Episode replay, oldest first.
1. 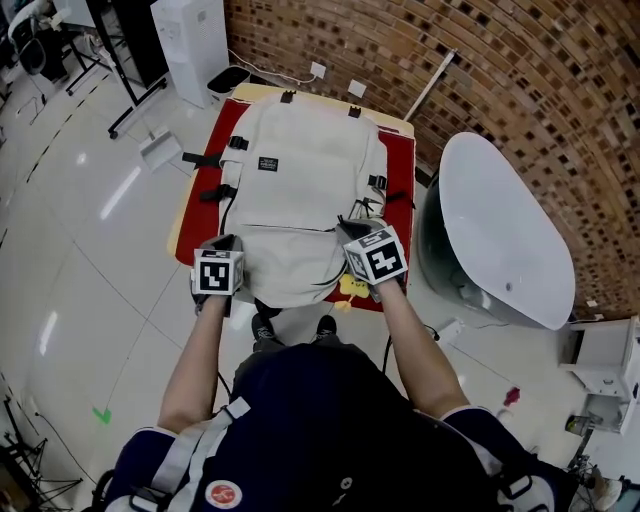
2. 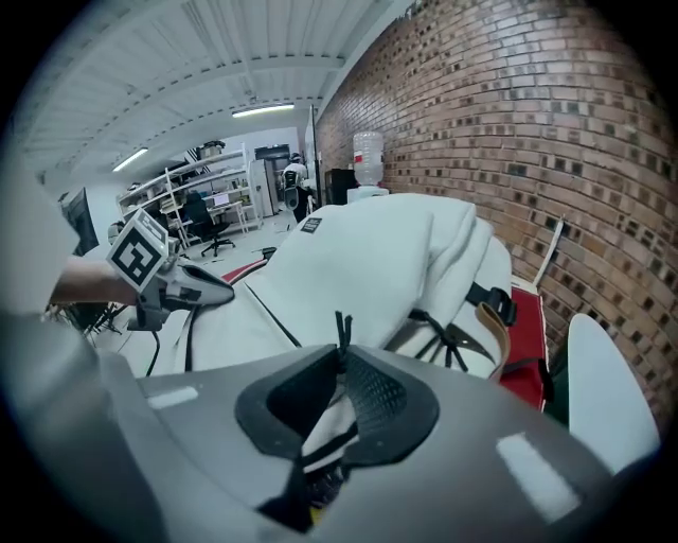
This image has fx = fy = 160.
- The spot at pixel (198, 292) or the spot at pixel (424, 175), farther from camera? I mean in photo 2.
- the spot at pixel (424, 175)
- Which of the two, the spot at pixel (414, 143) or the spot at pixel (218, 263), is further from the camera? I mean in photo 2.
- the spot at pixel (218, 263)
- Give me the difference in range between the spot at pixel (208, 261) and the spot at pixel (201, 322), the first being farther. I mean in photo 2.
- 2.067 metres
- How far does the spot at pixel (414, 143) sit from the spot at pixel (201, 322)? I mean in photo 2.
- 1.429 metres
